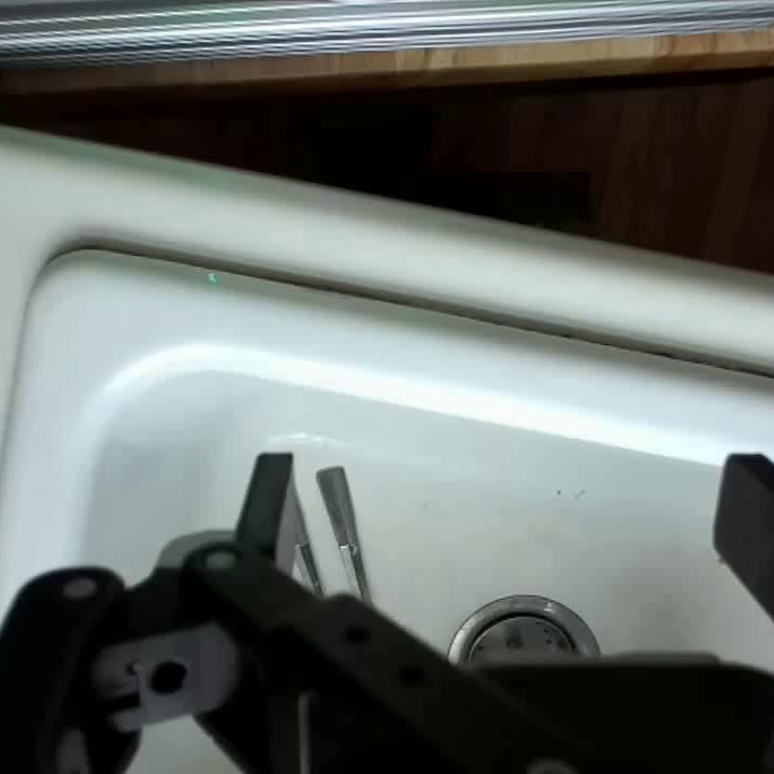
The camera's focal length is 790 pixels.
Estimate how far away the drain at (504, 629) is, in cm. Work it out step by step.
Physical size ≈ 9.5 cm
Edges: (455, 633), (586, 623)
Size in the image = √((586 - 455)² + (633 - 623)²) = 131 px
Depth = focal length · physical size / size in the image = 790 · 9.5 / 131 = 57.3 cm
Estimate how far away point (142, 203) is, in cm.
36.4
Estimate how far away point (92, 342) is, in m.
0.364
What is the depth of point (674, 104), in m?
1.266
